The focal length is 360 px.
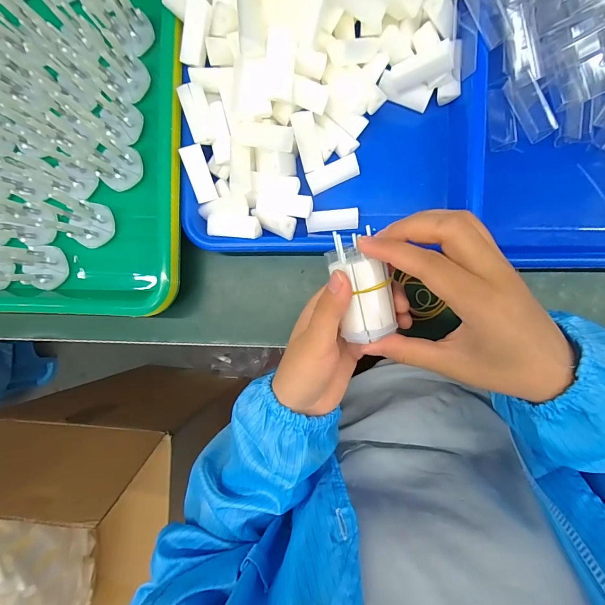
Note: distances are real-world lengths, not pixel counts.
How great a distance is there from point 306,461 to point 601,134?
0.351 meters

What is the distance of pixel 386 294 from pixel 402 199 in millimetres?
123

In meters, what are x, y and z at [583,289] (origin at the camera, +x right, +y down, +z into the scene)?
(0.243, -0.012, 0.307)

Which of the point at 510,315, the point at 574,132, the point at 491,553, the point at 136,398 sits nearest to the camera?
the point at 510,315

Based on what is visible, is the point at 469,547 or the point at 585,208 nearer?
the point at 469,547

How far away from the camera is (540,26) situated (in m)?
0.273

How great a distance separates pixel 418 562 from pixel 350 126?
32.1cm

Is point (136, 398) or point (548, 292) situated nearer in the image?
point (548, 292)

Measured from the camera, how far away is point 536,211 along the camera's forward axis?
1.009 feet

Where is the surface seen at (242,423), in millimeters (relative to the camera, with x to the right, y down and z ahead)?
(-45, 92, 270)

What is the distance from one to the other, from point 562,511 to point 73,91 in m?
0.491

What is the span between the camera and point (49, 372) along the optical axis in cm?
110.8

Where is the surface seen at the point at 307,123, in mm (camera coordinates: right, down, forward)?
(4, -146, 289)

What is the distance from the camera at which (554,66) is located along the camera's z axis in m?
0.279

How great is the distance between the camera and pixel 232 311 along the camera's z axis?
0.339 meters

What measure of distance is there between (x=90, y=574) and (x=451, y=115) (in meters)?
0.789

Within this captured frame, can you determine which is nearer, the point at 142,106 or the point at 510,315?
the point at 510,315

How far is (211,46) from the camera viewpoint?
0.953 ft

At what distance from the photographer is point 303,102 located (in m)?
0.280

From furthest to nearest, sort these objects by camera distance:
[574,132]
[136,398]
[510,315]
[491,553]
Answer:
[136,398] → [574,132] → [491,553] → [510,315]

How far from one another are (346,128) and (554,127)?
170 millimetres

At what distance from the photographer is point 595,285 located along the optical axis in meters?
0.306

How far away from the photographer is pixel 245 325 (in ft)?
1.107
